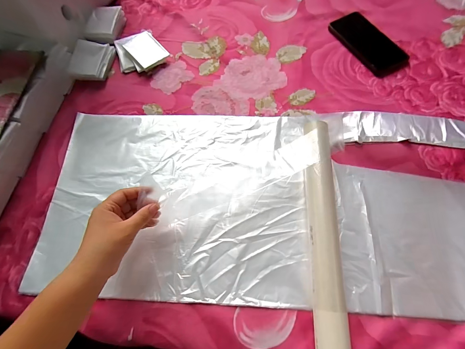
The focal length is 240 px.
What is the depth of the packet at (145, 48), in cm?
49.7
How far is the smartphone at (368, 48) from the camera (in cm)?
48.6
